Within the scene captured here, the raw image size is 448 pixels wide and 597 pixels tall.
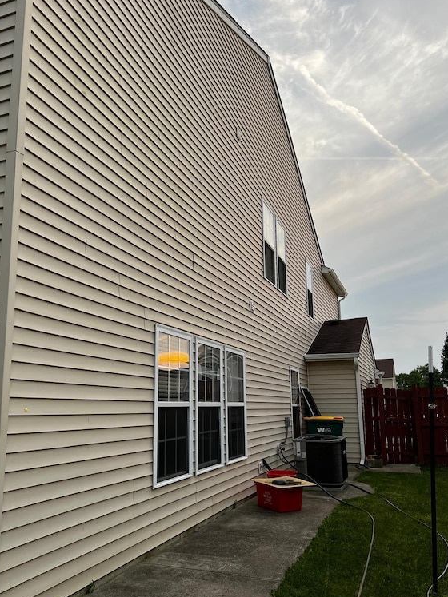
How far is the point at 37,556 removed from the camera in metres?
3.05

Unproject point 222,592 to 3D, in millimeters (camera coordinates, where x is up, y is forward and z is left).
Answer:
(-2197, 3530, 15)

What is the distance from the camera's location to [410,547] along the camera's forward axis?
4742 mm

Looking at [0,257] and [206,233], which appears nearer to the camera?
[0,257]

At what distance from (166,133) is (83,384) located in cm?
316

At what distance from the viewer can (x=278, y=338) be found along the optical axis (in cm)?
986

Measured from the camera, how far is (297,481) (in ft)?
20.8

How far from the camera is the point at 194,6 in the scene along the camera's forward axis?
6.83 meters

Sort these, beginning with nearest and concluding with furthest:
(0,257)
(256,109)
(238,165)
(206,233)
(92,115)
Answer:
(0,257) < (92,115) < (206,233) < (238,165) < (256,109)

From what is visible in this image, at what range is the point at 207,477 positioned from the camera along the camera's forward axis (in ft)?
19.4

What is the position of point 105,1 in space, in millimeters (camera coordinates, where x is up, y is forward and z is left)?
(2765, 4503, 1106)

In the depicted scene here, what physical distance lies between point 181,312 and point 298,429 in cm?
632

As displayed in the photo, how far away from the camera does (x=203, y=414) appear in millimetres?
6037

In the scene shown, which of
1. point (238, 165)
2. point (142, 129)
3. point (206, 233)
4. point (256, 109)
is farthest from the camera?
point (256, 109)

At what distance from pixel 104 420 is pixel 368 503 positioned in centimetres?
453

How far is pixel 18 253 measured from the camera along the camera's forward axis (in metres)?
3.13

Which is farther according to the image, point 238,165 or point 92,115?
point 238,165

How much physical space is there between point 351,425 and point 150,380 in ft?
26.0

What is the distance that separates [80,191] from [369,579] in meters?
3.93

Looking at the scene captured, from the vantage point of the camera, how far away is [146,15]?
5306 mm

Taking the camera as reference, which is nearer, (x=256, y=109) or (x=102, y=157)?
(x=102, y=157)

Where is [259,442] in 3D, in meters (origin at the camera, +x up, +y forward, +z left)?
(-2.45, 8.11, -0.60)

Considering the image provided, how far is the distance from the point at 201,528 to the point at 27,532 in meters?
2.96
